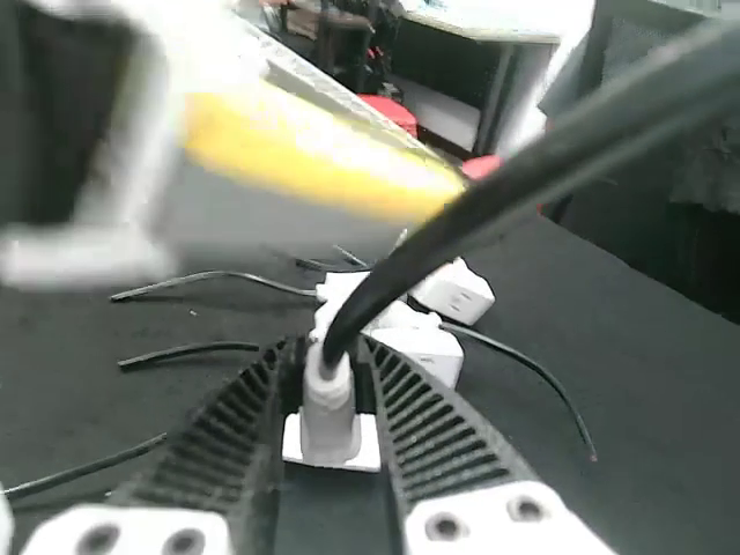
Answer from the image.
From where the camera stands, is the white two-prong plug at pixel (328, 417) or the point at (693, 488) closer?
the white two-prong plug at pixel (328, 417)
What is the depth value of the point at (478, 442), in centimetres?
9.1 cm
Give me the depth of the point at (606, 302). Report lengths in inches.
16.8 in
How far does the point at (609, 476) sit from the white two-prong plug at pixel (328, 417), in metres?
0.223 m
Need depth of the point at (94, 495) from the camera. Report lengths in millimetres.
221 mm
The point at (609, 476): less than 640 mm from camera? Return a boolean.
true
